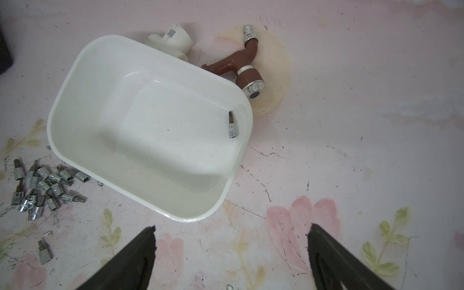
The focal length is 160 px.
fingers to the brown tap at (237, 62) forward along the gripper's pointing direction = 20.1 centimetres.
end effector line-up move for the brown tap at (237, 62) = Right by 0.9 centimetres and up by 7.7 centimetres.
